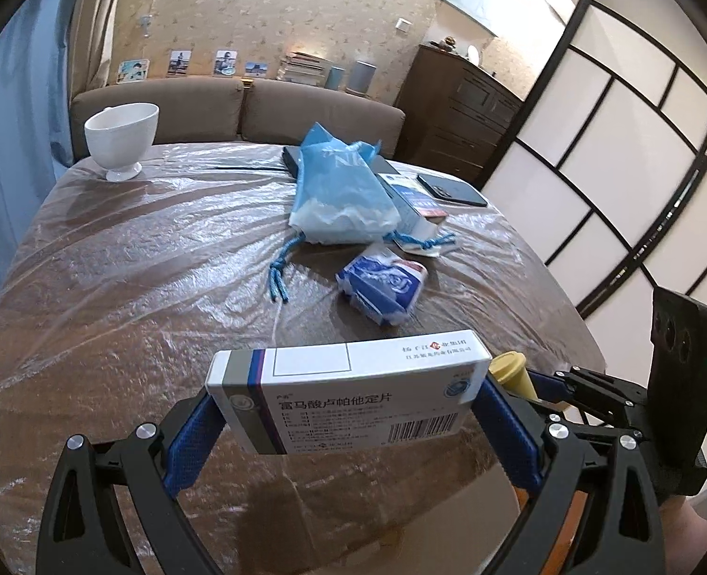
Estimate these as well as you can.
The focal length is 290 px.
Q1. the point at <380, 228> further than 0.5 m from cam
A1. Nope

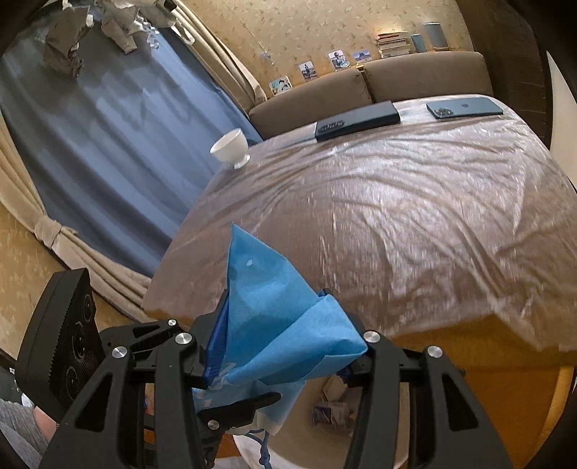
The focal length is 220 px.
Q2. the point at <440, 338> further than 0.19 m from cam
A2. Nope

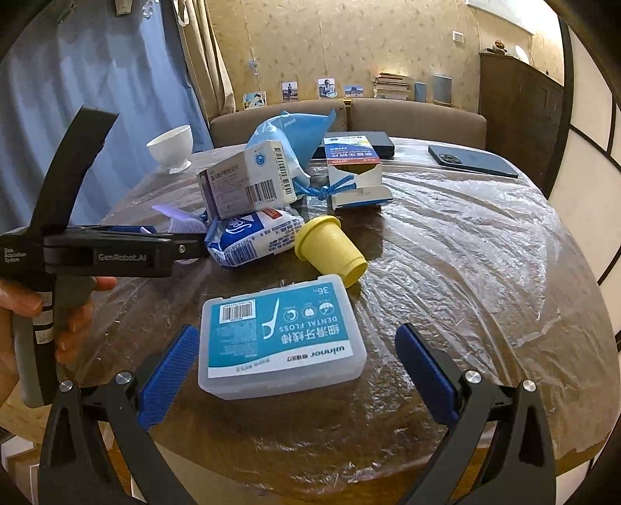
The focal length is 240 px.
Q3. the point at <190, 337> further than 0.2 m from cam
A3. Nope

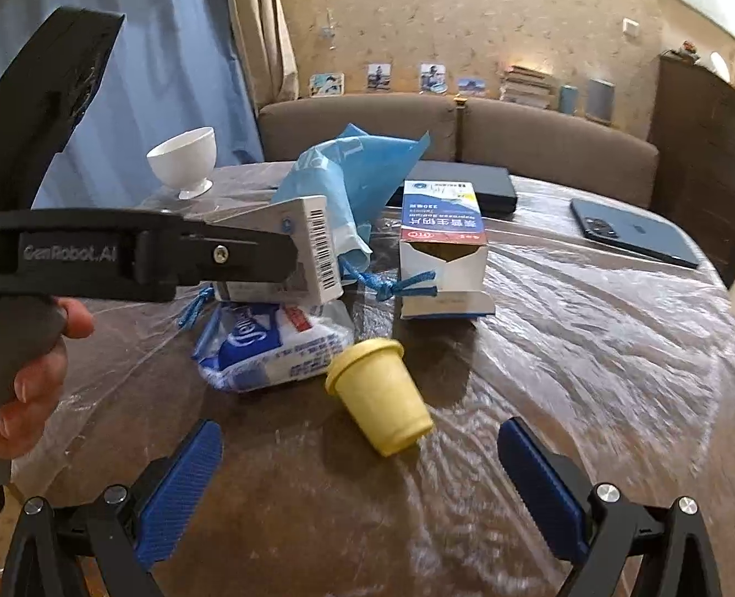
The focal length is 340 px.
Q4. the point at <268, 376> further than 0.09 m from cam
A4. Yep

